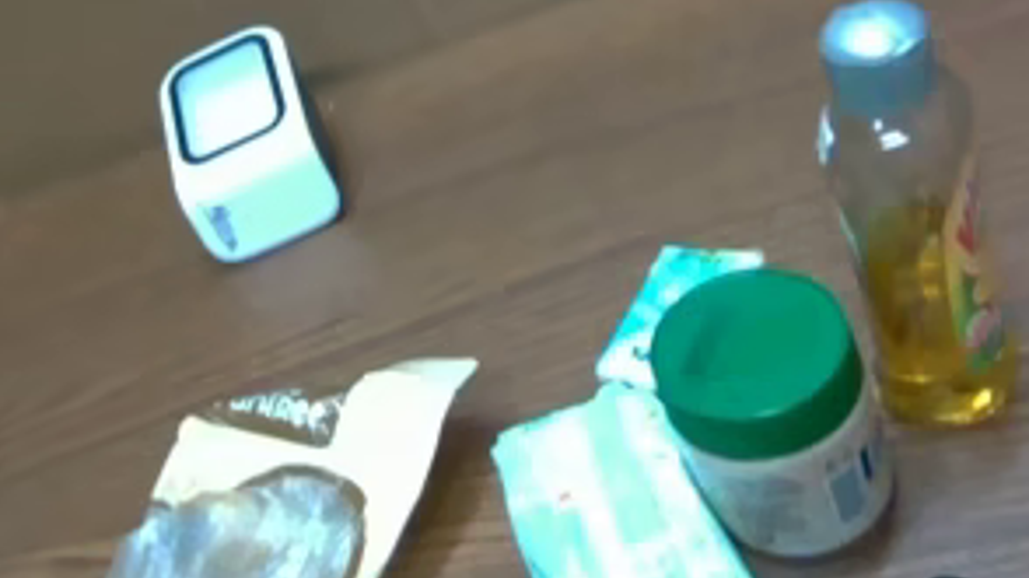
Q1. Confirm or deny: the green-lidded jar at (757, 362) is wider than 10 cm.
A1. No

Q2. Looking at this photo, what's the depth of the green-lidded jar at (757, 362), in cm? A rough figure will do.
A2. I'd estimate 37 cm.

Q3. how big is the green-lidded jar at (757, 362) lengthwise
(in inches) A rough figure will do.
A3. It's about 4 in long.

